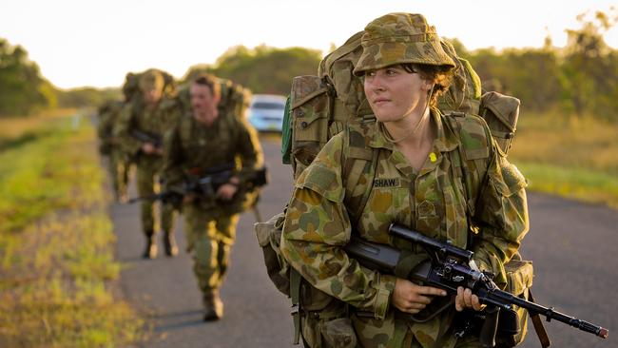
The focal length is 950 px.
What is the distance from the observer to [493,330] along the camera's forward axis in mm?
3385

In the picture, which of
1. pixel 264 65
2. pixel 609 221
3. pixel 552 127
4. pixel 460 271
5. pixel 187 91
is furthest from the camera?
pixel 264 65

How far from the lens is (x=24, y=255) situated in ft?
35.0

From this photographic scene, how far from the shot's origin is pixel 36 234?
12.4 m

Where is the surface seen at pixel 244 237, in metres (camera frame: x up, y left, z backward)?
(-0.78, 0.79, -11.64)

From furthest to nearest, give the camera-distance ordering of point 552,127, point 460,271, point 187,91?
point 552,127, point 187,91, point 460,271

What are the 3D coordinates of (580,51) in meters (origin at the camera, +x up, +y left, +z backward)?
(3.10, -6.88, -24.06)

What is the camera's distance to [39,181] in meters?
21.6

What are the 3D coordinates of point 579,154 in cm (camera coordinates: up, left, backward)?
(42, -580, -2038)

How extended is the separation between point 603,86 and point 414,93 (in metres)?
22.7

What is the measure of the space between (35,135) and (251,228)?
44.6 m

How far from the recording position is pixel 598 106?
2695cm

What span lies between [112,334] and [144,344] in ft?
1.04

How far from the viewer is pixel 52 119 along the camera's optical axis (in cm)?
7631

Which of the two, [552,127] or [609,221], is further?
[552,127]

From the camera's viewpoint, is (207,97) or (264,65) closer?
(207,97)

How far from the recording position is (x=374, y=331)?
3.55m

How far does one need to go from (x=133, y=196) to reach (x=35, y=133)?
40552 mm

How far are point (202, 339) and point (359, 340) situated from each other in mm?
3468

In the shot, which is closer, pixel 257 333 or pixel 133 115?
pixel 257 333

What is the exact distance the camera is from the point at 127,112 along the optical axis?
11.9 meters

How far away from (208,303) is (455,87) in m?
4.10

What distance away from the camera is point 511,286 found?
143 inches
